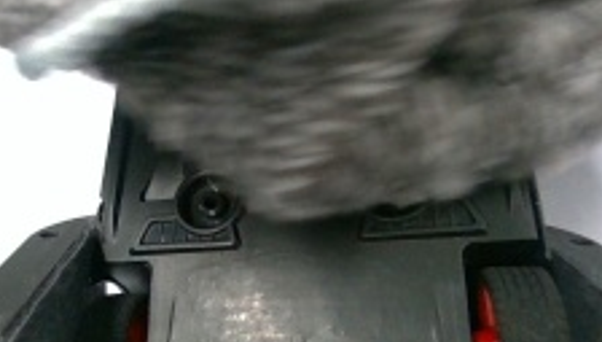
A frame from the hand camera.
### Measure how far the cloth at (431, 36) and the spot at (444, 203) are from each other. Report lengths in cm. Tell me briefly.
Roughly 2.4cm.

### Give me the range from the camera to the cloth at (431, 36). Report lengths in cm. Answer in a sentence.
It's about 6.9cm away.

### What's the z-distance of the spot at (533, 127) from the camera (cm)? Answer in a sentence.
The spot at (533, 127) sits about 7.9cm away.

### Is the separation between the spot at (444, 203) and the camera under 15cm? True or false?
True

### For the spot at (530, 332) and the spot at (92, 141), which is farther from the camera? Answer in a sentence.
That's the spot at (92, 141).

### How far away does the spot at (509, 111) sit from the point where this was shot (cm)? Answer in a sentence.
The spot at (509, 111) sits about 7.8cm away.

